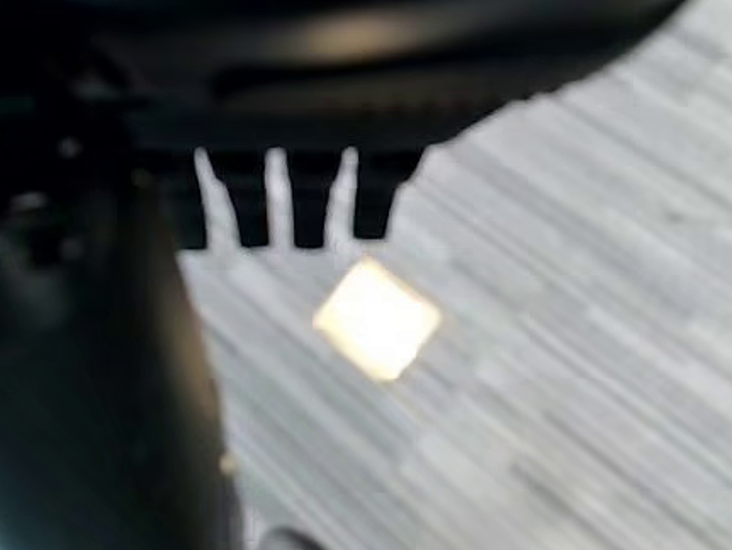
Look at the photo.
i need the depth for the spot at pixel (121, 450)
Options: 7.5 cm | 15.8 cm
7.5 cm
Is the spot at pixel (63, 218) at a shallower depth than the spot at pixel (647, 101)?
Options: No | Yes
Yes
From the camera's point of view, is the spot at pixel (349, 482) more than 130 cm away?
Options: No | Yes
No
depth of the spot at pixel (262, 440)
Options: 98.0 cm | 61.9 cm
61.9 cm
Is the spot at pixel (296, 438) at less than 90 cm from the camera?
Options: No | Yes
Yes
